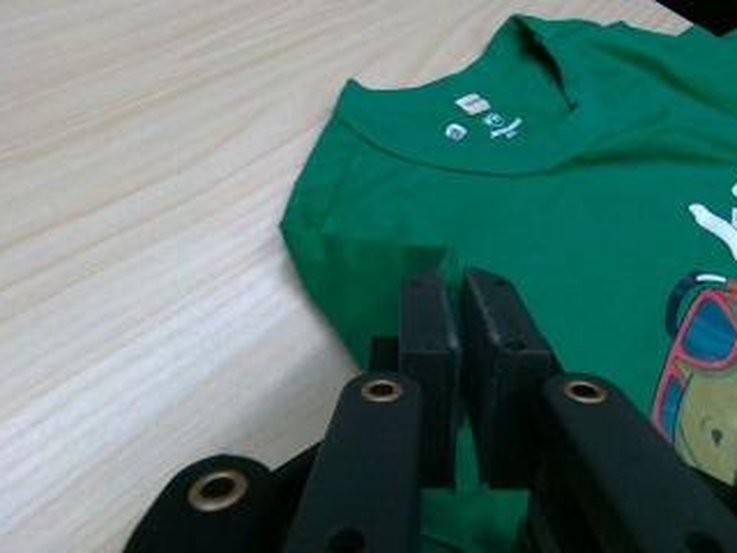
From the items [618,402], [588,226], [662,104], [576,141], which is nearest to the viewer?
[618,402]

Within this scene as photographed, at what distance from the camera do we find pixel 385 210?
0.20 meters

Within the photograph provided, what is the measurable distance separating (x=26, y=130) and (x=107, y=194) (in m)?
0.05

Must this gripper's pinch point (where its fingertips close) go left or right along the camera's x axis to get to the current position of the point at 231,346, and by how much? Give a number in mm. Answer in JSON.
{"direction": "left", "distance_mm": 62}

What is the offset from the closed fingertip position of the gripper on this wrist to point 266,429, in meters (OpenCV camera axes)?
(-0.049, 0.038, 0.039)

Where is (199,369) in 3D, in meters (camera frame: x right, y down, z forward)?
(-0.052, 0.029, 0.159)

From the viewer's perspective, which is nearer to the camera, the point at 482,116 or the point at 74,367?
the point at 74,367

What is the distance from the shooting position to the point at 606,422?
6.2 centimetres

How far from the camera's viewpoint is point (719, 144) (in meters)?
0.26

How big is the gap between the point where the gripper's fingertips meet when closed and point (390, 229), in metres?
0.09

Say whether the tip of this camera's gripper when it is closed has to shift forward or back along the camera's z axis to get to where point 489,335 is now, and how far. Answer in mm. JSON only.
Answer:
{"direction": "back", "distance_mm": 29}

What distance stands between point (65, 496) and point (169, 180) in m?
0.11

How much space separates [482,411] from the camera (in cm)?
8.4

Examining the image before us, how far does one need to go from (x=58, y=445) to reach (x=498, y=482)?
0.12 metres

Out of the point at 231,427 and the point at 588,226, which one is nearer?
the point at 231,427

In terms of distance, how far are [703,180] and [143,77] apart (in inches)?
10.72

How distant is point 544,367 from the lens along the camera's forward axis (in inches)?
3.01

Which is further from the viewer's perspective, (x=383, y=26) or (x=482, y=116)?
(x=383, y=26)

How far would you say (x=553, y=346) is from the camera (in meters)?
0.18

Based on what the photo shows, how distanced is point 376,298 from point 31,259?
115mm

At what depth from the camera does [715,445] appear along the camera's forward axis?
16.4 cm

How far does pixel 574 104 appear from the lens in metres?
0.26

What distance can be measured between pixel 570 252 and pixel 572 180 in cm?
4.3

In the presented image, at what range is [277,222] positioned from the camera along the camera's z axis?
0.19 metres

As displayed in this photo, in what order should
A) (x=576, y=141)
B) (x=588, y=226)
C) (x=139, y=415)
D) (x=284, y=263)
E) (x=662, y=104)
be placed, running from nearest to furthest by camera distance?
(x=139, y=415), (x=284, y=263), (x=588, y=226), (x=576, y=141), (x=662, y=104)

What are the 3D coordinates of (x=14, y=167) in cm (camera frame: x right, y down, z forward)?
(-12.9, -4.0, 19.2)

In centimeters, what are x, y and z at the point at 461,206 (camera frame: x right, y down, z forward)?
(3.9, -2.9, 20.7)
